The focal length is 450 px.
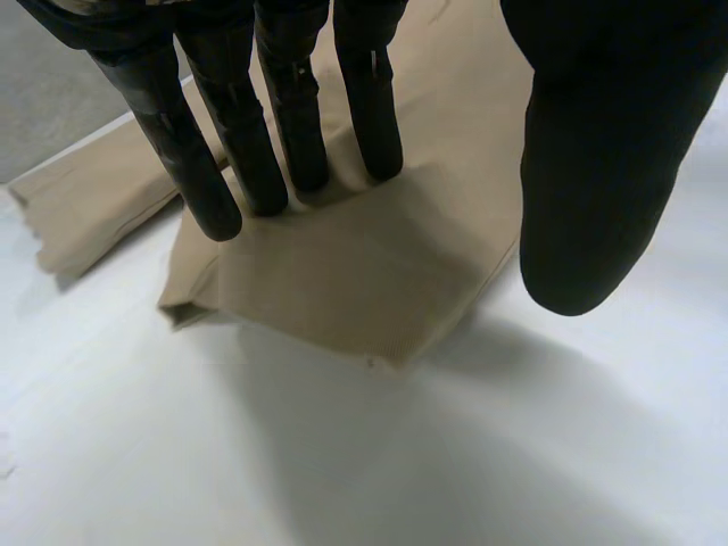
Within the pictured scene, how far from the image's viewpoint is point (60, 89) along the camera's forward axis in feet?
2.005

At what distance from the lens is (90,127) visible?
647 mm

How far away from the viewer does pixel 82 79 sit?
0.622 meters

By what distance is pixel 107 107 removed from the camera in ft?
2.140

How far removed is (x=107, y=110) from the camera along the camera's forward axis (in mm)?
654

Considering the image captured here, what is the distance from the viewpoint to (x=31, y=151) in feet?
2.009

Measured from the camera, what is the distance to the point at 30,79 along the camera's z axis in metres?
0.588

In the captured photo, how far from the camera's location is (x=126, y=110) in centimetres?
66.7
